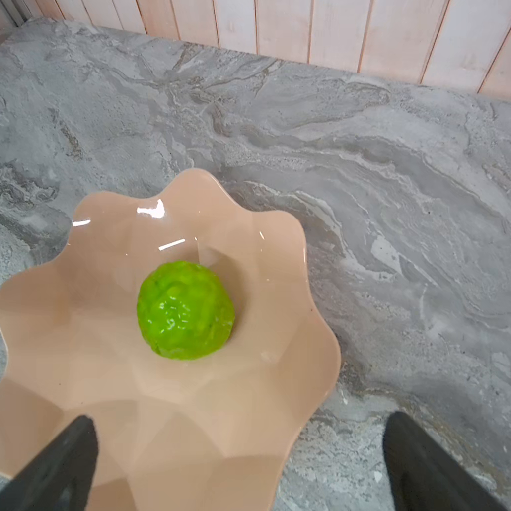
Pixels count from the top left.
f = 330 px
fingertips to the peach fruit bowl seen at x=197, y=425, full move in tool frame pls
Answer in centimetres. Left 2.6 cm, then down 13.4 cm, then forward 10.0 cm.
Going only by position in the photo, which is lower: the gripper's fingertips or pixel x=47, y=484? Pixel x=47, y=484.
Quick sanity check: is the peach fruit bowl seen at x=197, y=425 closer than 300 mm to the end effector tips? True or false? True.
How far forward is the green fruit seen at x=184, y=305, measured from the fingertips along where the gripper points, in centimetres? 12.3 cm.
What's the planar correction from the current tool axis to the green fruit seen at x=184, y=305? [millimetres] Left 32 mm, then down 50 mm.
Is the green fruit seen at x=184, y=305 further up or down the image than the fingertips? Up.
